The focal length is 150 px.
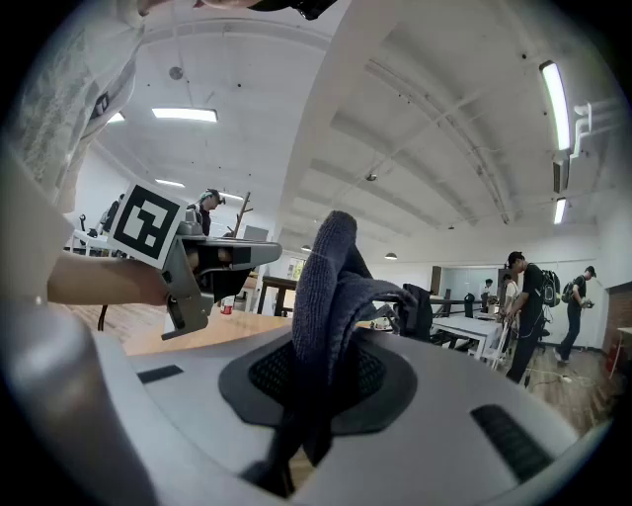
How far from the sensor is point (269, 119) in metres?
2.12

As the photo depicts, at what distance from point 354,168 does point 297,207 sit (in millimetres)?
2691

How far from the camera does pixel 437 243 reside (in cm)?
479.5

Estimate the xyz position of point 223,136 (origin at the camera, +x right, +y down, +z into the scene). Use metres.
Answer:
(-2.144, -2.563, 2.469)

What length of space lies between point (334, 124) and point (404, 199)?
2.95 metres

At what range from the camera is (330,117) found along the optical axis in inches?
32.51

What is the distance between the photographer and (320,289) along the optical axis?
0.261ft

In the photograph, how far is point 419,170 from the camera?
8.534ft

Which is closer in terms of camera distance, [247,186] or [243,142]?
[243,142]

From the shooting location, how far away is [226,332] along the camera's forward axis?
0.57m

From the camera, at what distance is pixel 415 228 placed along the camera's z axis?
5359 millimetres

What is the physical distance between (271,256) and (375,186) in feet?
14.10

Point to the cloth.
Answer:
[331,297]

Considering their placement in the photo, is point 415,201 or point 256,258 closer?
point 256,258

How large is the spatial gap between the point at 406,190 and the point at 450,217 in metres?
2.08

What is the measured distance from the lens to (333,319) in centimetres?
8.1

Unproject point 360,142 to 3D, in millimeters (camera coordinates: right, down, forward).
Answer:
(738, -2010, 2328)

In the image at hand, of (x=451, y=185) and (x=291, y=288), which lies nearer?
(x=291, y=288)
